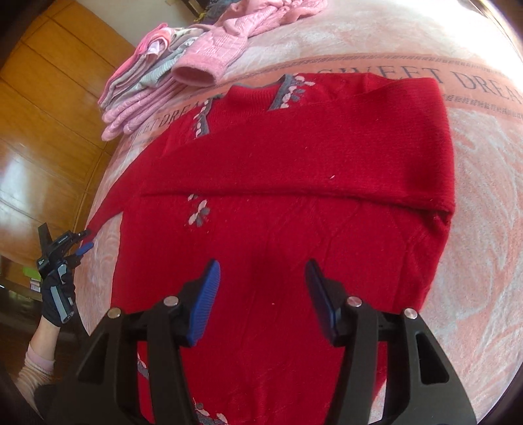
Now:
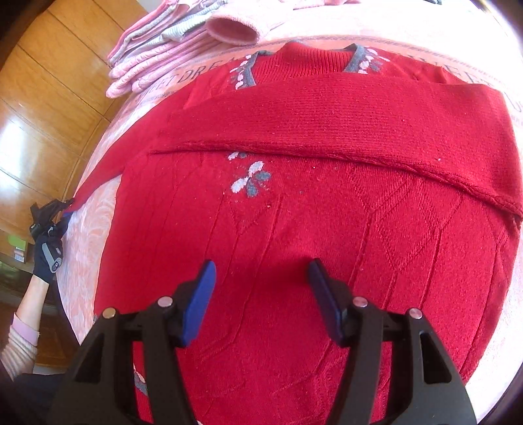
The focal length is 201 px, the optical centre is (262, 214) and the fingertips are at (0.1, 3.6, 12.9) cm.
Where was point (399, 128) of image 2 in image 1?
[299, 156]
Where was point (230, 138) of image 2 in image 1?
[187, 184]
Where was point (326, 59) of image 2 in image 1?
[257, 99]
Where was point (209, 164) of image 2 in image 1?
[177, 204]
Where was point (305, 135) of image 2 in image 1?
[230, 177]
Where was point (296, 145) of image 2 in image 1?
[224, 187]
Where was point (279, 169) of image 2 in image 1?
[215, 205]
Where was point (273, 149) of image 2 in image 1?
[211, 191]
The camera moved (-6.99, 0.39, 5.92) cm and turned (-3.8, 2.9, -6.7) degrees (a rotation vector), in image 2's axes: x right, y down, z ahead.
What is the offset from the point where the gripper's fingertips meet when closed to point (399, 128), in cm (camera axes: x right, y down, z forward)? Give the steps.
Same point in image 1: (299, 156)
Lens distortion: too large to triangulate
Estimated depth ~ 11.5 cm
Right of the camera ~ 10.2 cm
Down from the camera ~ -6.5 cm
From the fingertips = (right, down, depth) - fingertips = (10.2, -6.5, 11.5) - (0.1, 3.6, 12.9) = (10.1, -10.1, -1.4) cm
If I closed now, would that point be between the fingertips? no
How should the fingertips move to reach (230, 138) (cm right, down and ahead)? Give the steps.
Same point in image 1: (187, 184)
Lens distortion: too large to triangulate
Estimated depth ~ 16.3 cm
Right of the camera ~ -2.8 cm
Down from the camera ~ -6.5 cm
From the fingertips = (right, down, depth) - fingertips = (-2.8, -6.5, 16.3) - (0.1, 3.6, 12.9) = (-2.9, -10.1, 3.4) cm
If I closed now, would that point be between the fingertips? no
